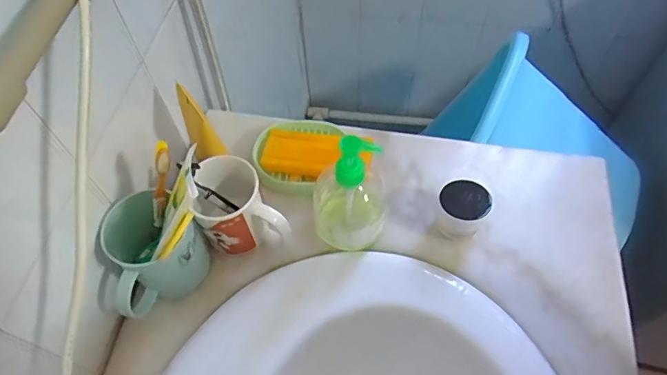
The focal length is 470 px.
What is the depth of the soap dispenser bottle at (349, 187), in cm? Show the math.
Edges: (348, 135), (348, 251)
Physical span ≈ 12.8 cm
Span in pixels = 251 - 135 = 116 px
Depth = focal length * physical span / span in pixels = 470 * 12.8 / 116 = 51.9 cm
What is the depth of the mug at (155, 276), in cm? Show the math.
Edges: (129, 194), (180, 298)
Physical span ≈ 12.5 cm
Span in pixels = sqrt((180 - 129)^2 + (298 - 194)^2) = 116 px
Depth = focal length * physical span / span in pixels = 470 * 12.5 / 116 = 50.6 cm
